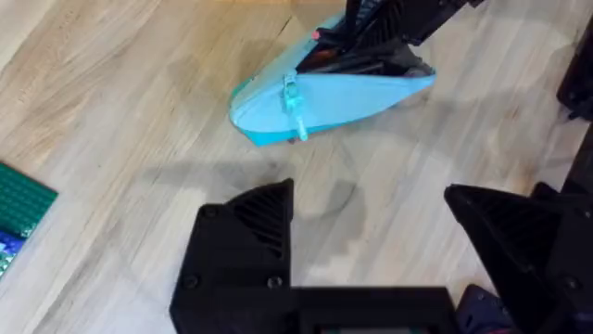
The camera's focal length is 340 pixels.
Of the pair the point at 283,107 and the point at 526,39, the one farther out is the point at 526,39.
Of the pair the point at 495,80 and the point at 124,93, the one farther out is the point at 495,80.
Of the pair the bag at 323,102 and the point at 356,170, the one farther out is the point at 356,170.
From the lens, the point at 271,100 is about 345 millimeters away.
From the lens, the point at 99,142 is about 379 millimeters away.
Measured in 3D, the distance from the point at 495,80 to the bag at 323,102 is 291 millimeters.
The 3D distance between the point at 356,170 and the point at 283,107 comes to 136 millimeters.
